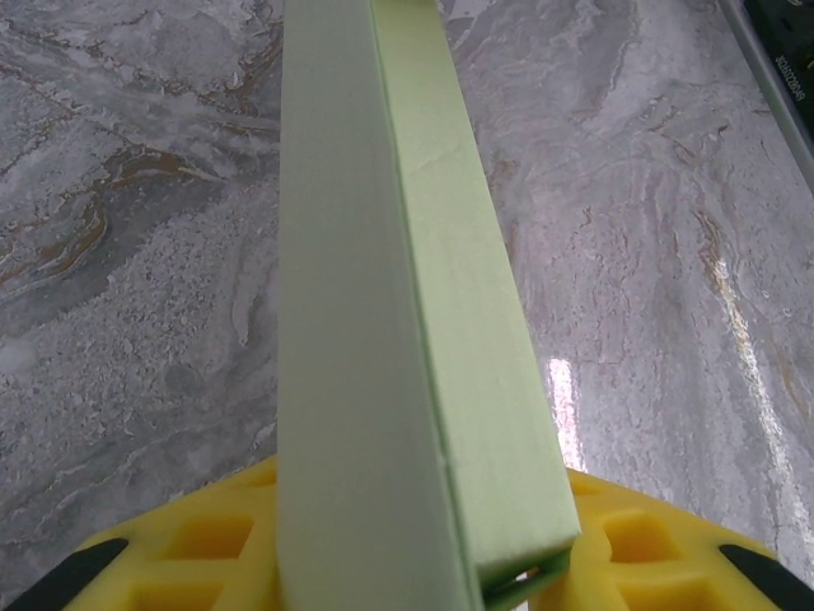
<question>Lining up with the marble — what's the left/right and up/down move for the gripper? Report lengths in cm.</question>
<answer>About 12.3 cm to the right and 0.8 cm up.</answer>
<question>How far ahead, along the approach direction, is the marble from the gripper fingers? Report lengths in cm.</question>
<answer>Still 19.1 cm.</answer>
